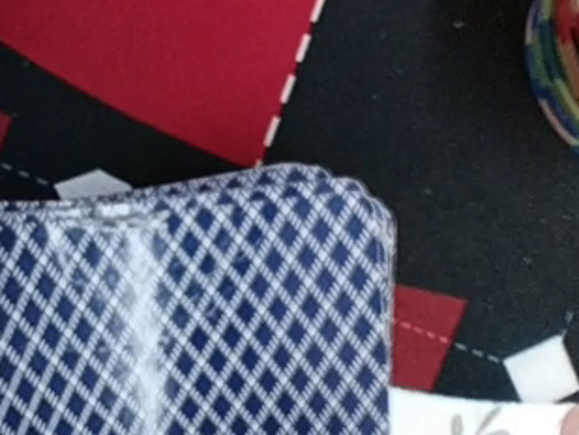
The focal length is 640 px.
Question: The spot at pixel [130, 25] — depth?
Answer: 10.2 cm.

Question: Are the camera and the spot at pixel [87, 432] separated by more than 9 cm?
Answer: Nope.

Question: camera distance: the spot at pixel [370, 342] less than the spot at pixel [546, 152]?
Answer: Yep.

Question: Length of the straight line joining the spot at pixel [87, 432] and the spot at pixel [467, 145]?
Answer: 7.7 cm.

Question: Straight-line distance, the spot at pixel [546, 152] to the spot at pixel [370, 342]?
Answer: 5.7 cm.

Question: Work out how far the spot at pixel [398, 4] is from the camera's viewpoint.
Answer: 10.7 cm.

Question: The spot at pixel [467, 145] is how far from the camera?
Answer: 10.8 cm.

